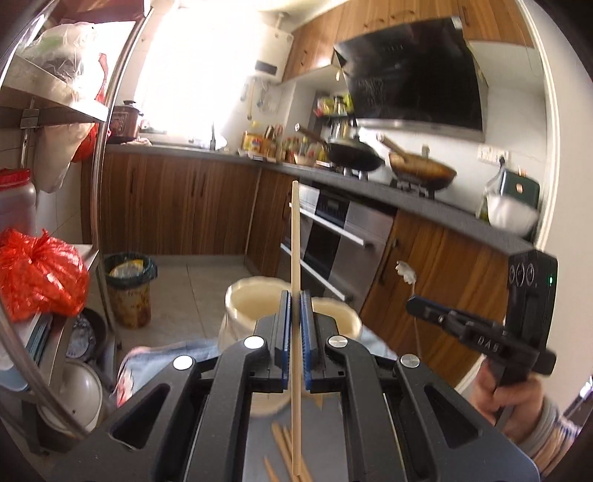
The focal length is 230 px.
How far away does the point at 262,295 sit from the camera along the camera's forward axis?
0.769 feet

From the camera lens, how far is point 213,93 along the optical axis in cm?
155.4

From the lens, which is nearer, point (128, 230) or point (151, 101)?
point (128, 230)

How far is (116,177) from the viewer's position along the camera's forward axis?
39.58 inches

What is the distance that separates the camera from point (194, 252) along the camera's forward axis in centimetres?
146.8

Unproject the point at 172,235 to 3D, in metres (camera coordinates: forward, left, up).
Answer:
(1.343, 0.788, 0.050)

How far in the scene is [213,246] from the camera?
1.523 m

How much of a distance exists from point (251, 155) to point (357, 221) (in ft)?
3.302

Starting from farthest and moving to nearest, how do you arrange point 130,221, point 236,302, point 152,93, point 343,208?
point 152,93 > point 130,221 > point 343,208 > point 236,302

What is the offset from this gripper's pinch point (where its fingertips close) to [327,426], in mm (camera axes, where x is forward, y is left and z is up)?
(87, -42, -197)

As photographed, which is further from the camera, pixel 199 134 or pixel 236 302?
pixel 199 134

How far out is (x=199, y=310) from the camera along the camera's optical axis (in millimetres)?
1104

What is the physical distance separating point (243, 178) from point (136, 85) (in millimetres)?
1190

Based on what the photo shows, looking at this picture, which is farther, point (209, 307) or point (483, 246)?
point (209, 307)

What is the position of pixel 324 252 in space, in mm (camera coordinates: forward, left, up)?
(929, -124, -38)

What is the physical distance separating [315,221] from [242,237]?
2.730ft

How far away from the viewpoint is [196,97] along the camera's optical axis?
1.521 metres

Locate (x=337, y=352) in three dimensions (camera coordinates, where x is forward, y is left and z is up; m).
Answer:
(0.075, -0.016, -0.039)

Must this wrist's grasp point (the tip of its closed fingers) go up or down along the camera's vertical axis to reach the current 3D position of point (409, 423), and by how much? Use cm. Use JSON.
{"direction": "down", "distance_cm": 1.9}

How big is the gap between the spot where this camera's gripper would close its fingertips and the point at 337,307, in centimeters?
17.9

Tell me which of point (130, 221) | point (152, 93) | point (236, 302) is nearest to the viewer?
point (236, 302)

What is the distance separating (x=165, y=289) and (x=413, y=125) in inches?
67.43

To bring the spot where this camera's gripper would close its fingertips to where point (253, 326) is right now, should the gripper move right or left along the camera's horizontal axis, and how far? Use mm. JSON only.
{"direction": "left", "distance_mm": 32}

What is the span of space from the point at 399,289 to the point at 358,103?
1.239 metres

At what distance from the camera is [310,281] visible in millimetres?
1000

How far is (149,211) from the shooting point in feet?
3.930

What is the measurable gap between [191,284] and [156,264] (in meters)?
0.315
